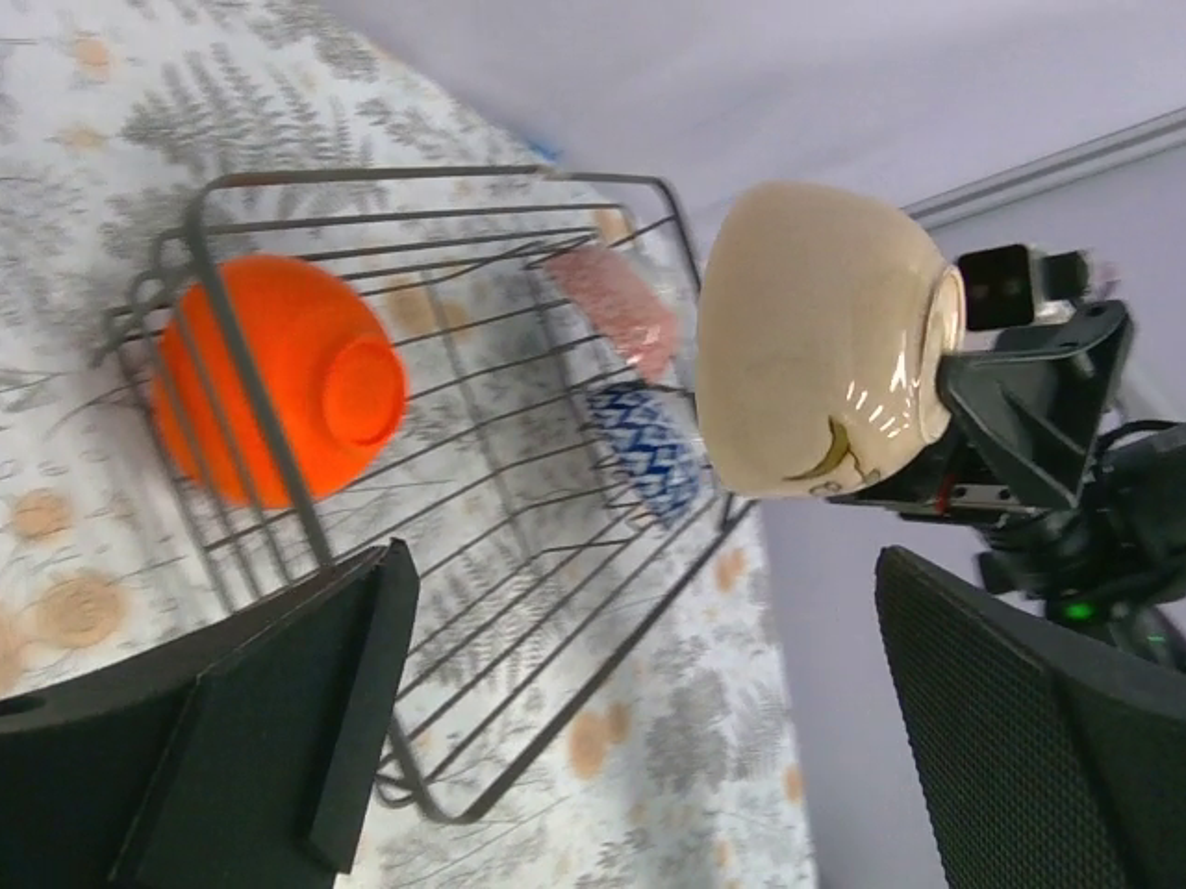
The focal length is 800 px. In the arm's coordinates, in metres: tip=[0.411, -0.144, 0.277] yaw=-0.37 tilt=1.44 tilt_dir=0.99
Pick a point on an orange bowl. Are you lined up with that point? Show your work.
Orange bowl: pixel (327, 362)
Spot straight below the gripper: (3, 684)
Offset right in the image ≈ 0.040 m
Offset up in the image ≈ 0.125 m
Image right, in the arm's axes = (cos(yaw), sin(yaw)) = (cos(-0.37), sin(-0.37)) = (0.932, -0.362)
Image up, in the arm's axes = (-sin(yaw), cos(yaw)) = (0.362, 0.932)
Move = offset right * image right + offset up * image up = 0.040 * (0.932, -0.362) + 0.125 * (0.362, 0.932) = (0.083, 0.102) m
Goal = tip + move = (0.411, -0.144) + (0.083, 0.102) = (0.494, -0.042) m
Distance to move = sqrt(0.083^2 + 0.102^2) = 0.132 m
Lined up (within 0.02 m)? 0.132 >= 0.02, so no
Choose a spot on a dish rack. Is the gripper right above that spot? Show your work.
Dish rack: pixel (556, 575)
Spot straight below the gripper: (3, 684)
Offset right in the image ≈ 0.305 m
Offset up in the image ≈ 0.121 m
Image right, in the arm's axes = (cos(yaw), sin(yaw)) = (cos(-0.37), sin(-0.37)) = (0.932, -0.362)
Image up, in the arm's axes = (-sin(yaw), cos(yaw)) = (0.362, 0.932)
Move = offset right * image right + offset up * image up = 0.305 * (0.932, -0.362) + 0.121 * (0.362, 0.932) = (0.328, 0.002) m
Goal = tip + move = (0.411, -0.144) + (0.328, 0.002) = (0.739, -0.142) m
Distance to move = sqrt(0.328^2 + 0.002^2) = 0.328 m
Lined up (within 0.02 m)? 0.328 >= 0.02, so no
